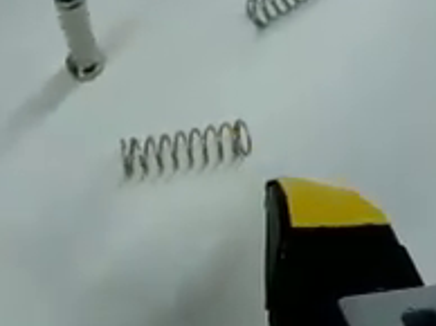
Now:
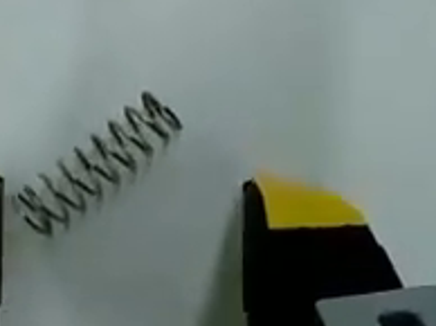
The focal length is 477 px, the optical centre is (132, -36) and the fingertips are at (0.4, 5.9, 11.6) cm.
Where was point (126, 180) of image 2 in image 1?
[201, 166]
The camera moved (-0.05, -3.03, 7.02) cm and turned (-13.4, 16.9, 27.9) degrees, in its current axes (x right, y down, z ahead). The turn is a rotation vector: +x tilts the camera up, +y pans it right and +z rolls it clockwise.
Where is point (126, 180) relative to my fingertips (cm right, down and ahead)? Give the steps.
In image 1: (201, 166)
Lens distortion: significant, but it mostly cancels in the depth
With the camera's turn undone = (201, 166) rotated by (13.4, -16.9, -27.9) degrees = (119, 27)
Parallax in y = 27 − 180 = -153 px
Pixels from centre = 27 − (-36) = 63 px
Depth = (focal length × move down − pixels from centre × move ahead) ÷ parallax = (477 × (-3.03) − 63 × 7.02) ÷ (-153) = (-1445.31 − 442.26) ÷ (-153) = -1887.57 ÷ (-153) = 12.3 cm
Right of the camera ≈ -0.2 cm
Down from the camera ≈ 6.1 cm
From the fingertips = (right, down, depth) − fingertips = (-0.2, 6.1, 12.3) − (0.4, 5.9, 11.6) = (-0.6, 0.2, 0.7) cm
Between the fingers? maybe
